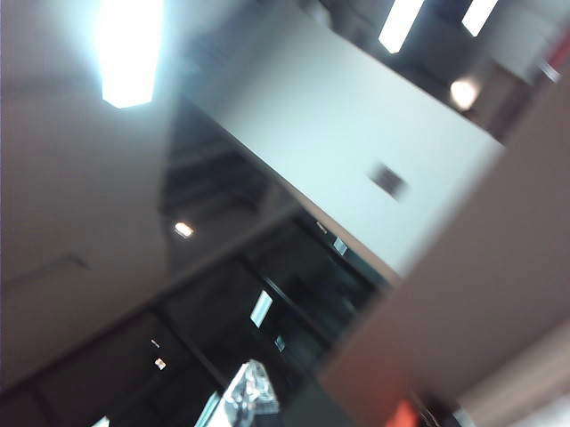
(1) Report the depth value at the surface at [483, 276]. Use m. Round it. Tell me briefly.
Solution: 0.8 m, roughly.
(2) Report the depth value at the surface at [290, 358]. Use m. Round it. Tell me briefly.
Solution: 4.3 m, roughly.
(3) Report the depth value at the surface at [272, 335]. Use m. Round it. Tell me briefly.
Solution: 4.5 m, roughly.
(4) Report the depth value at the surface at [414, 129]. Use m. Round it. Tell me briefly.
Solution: 2.2 m, roughly.
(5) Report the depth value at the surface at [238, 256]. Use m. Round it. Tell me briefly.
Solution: 4.6 m, roughly.
